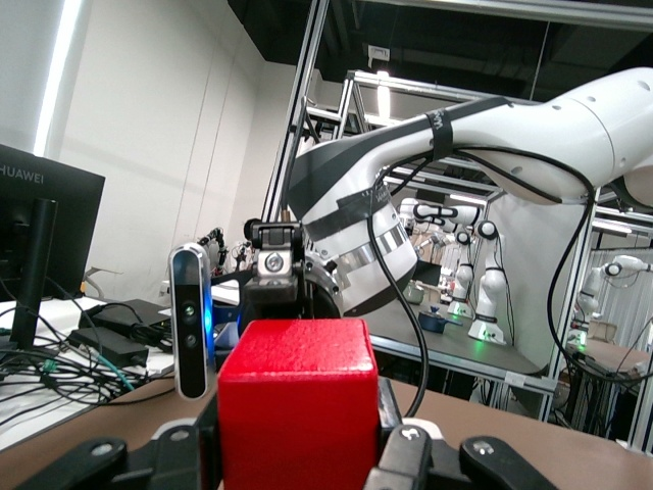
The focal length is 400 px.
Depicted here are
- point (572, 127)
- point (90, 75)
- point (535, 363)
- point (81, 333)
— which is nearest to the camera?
point (572, 127)

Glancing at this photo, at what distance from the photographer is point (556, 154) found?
0.414m

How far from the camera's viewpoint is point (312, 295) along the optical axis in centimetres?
23.1

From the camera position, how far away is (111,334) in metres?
1.000

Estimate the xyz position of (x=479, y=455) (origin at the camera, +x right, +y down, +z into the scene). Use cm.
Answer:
(3.9, 5.4, 10.3)

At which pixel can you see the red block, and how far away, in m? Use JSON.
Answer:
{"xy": [297, 403], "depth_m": 0.118}

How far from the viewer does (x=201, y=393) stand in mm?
253

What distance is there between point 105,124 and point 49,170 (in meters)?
2.414

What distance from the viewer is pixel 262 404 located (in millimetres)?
118

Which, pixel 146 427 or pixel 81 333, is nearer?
pixel 146 427

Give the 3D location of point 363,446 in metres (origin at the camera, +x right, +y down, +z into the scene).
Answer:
(0.010, 0.060, 0.120)

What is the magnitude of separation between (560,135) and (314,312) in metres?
0.344

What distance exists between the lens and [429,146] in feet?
1.422

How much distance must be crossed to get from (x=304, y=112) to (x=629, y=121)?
3.279 feet

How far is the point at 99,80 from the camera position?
286.4 centimetres

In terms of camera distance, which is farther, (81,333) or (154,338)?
(154,338)

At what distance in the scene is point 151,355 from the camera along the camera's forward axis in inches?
38.85

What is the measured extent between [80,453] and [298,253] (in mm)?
133
